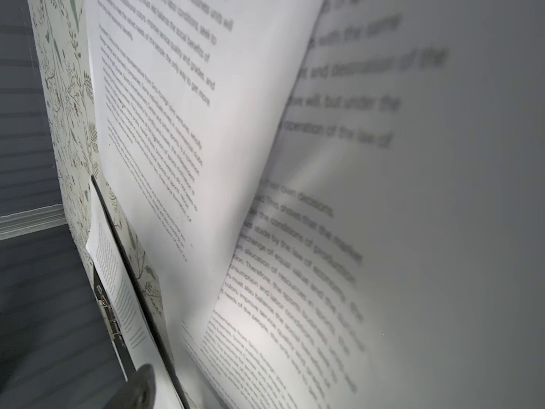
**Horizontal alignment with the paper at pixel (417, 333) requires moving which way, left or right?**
Right.

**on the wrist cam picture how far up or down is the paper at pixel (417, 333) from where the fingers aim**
3.4 cm up.

